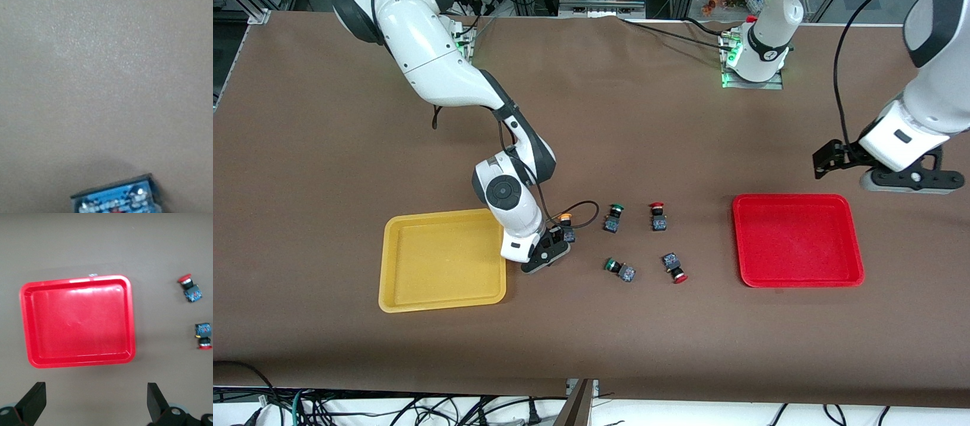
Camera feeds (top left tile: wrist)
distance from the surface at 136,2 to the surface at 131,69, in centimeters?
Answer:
3.3 cm
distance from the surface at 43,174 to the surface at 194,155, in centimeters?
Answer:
7.3 cm
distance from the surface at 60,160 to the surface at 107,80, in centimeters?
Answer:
4.5 cm
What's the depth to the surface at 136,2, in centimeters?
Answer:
16.5 cm
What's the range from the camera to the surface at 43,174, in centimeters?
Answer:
16.5 cm
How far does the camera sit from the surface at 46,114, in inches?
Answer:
6.6 in
